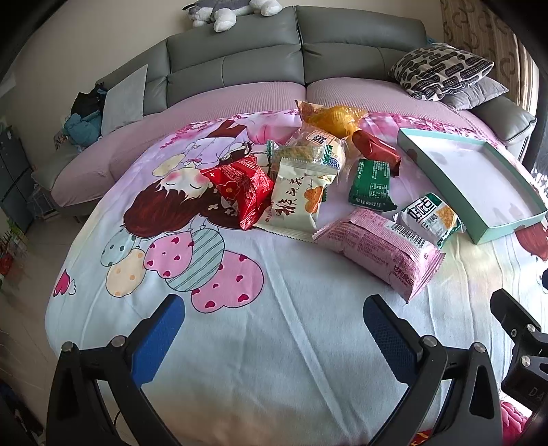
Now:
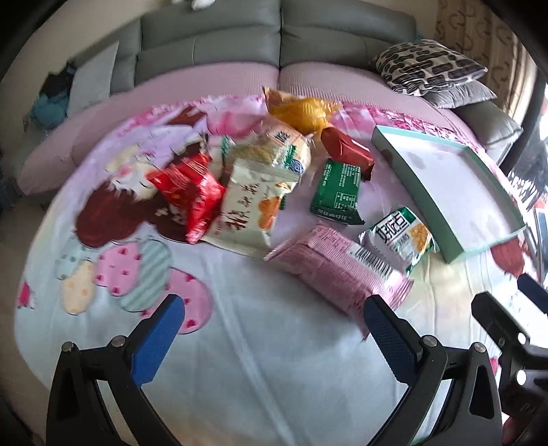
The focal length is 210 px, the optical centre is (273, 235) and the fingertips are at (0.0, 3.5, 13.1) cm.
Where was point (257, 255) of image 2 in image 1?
[304, 237]
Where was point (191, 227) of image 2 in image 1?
[244, 215]
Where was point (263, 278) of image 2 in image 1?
[311, 256]
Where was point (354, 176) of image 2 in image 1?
[384, 170]
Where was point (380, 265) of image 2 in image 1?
[413, 236]
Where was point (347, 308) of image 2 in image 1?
[387, 277]
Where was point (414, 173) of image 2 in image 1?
[439, 167]
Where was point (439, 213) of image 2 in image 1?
[464, 199]
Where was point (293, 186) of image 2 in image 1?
[332, 178]
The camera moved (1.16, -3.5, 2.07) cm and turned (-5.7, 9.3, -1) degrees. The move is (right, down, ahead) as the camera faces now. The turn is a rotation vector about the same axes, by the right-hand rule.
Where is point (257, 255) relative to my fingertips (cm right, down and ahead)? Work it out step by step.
Same point in image 1: (304, 237)
Lens distortion: small
With the camera's turn undone = (304, 237) rotated by (5.7, -9.3, 1) degrees = (270, 216)
Parallax in y = 216 - 255 = -39 px
Pixels from centre = 216 - 235 = -19 px
Depth = (focal length × move down - pixels from centre × move ahead) / parallax = (210 × (-3.5) - (-19) × 2.07) / (-39) = (-735 - (-39.33)) / (-39) = -695.67 / (-39) = 17.8 cm
Right of the camera = (x - centre x) × depth / focal length = (257 - 273) × 17.8 / 210 = -1.4 cm
Down from the camera = (y - centre y) × depth / focal length = (255 - 235) × 17.8 / 210 = 1.7 cm
From the fingertips = (right, down, depth) - fingertips = (-1.4, 1.7, 17.8) - (0.0, 3.5, 13.1) = (-1.4, -1.8, 4.7) cm
Between the fingers? no
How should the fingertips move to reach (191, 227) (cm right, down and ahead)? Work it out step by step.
Same point in image 1: (244, 215)
Lens distortion: small
With the camera's turn undone = (244, 215) rotated by (5.7, -9.3, 1) degrees = (208, 192)
Parallax in y = 192 - 227 = -35 px
Pixels from centre = 192 - 235 = -43 px
Depth = (focal length × move down - pixels from centre × move ahead) / parallax = (210 × (-3.5) - (-43) × 2.07) / (-35) = (-735 - (-89.01)) / (-35) = -645.99 / (-35) = 18.5 cm
Right of the camera ≈ -7.5 cm
Down from the camera ≈ -0.8 cm
From the fingertips = (right, down, depth) - fingertips = (-7.5, -0.8, 18.5) - (0.0, 3.5, 13.1) = (-7.5, -4.3, 5.4) cm
Between the fingers? no
